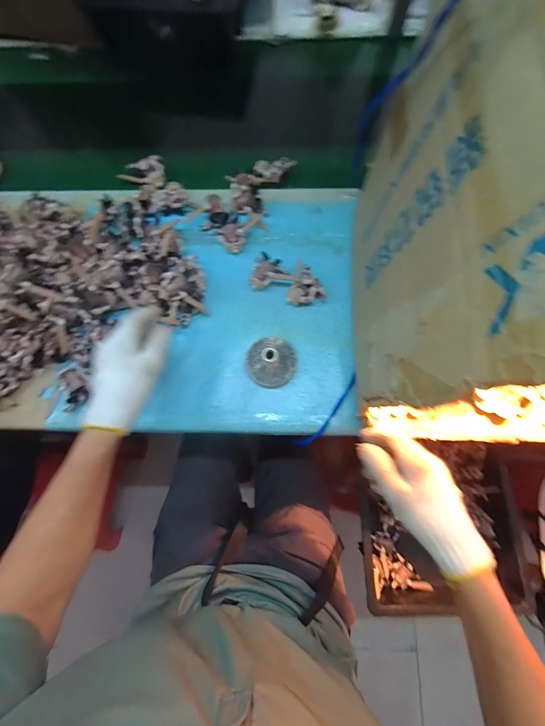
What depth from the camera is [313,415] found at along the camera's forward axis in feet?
1.535

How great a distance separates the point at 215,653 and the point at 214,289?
18.39 inches

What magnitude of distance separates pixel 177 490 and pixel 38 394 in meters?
0.291

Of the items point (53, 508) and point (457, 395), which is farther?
point (53, 508)

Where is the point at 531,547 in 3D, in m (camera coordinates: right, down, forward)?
(0.551, 0.392, 0.658)

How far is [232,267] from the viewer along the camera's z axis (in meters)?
0.534

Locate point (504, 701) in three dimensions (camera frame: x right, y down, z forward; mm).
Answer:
(214, 312, 286)

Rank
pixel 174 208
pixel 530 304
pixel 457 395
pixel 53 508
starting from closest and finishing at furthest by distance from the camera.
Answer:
pixel 530 304
pixel 457 395
pixel 53 508
pixel 174 208

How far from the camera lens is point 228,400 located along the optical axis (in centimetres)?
47.9

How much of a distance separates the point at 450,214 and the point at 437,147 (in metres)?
0.070

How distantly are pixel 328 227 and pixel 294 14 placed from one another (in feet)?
1.758

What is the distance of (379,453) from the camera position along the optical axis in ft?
1.208

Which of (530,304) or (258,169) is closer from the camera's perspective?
(530,304)

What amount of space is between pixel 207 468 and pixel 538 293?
1.848ft

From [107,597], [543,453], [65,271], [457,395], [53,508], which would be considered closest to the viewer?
[457,395]

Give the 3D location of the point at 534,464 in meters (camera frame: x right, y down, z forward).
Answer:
(0.583, 0.227, 0.691)

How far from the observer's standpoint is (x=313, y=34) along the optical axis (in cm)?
67.3

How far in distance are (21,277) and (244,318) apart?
0.327 m

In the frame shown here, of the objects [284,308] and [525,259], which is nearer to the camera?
[525,259]

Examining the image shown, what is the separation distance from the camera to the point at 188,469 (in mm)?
602

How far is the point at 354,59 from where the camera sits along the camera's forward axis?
0.807m

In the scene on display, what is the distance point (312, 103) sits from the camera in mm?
893

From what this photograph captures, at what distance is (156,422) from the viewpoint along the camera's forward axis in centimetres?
46.7
